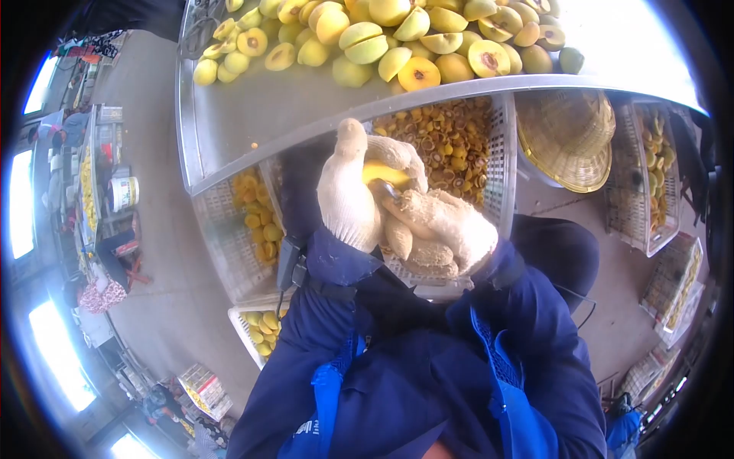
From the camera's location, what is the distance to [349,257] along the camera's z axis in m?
0.250

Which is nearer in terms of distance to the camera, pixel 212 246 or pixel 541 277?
pixel 541 277

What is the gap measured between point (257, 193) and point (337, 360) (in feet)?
2.254

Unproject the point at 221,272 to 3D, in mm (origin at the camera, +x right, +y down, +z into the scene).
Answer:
(-484, 156, 673)

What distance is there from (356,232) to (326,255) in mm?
44

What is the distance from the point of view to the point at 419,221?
0.750 feet

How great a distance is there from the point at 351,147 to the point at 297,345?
264 mm

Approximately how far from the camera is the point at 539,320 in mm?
228

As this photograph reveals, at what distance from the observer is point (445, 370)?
0.732 ft

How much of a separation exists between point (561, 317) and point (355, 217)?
30.1 centimetres

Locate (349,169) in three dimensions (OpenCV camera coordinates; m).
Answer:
(-0.014, -0.050, 0.205)

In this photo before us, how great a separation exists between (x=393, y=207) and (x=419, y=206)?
0.027m

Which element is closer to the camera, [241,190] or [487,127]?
[487,127]

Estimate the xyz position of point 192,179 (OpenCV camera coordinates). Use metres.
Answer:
(-0.398, -0.106, 0.426)

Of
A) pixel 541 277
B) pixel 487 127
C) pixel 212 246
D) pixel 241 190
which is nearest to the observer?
pixel 541 277

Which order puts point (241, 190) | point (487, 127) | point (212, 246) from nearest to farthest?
1. point (487, 127)
2. point (212, 246)
3. point (241, 190)

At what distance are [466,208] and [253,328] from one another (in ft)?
2.613

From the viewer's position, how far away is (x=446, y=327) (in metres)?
0.340

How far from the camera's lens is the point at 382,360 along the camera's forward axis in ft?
0.933

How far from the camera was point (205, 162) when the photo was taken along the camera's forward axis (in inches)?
17.85

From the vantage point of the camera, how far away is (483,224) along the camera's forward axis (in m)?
0.247

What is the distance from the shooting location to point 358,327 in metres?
0.421
